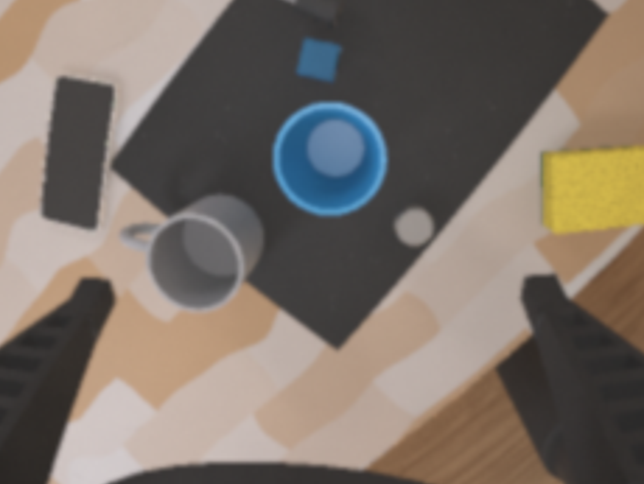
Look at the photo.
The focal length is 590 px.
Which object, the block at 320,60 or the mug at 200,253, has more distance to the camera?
Of the block at 320,60 and the mug at 200,253, the one sitting further away is the mug.
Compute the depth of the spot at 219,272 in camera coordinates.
The spot at 219,272 appears at a camera distance of 52.5 cm.
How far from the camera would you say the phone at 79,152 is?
Relative to the camera, the phone at 79,152 sits at a depth of 50.5 cm.
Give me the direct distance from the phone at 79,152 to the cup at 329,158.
The actual distance between the phone at 79,152 and the cup at 329,158 is close to 22.8 cm.
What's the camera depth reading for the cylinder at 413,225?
The depth of the cylinder at 413,225 is 48.8 cm.
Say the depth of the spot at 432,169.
Along the camera's viewing axis, the spot at 432,169 is 49.6 cm out.
